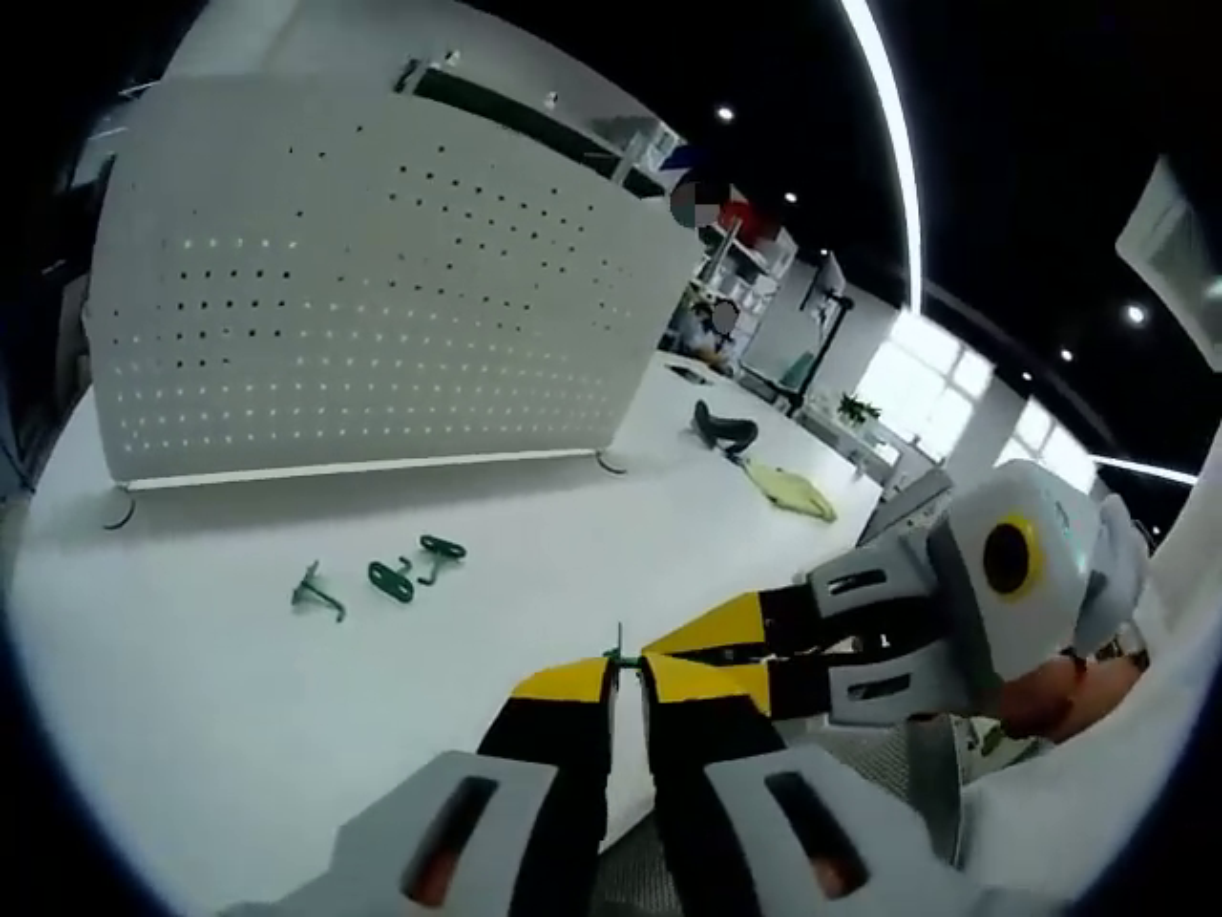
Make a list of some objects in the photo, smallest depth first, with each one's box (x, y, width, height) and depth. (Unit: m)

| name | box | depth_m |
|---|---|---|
| yellow cloth | [745, 458, 91, 64] | 0.895 |
| green potted plant | [838, 394, 42, 34] | 3.539 |

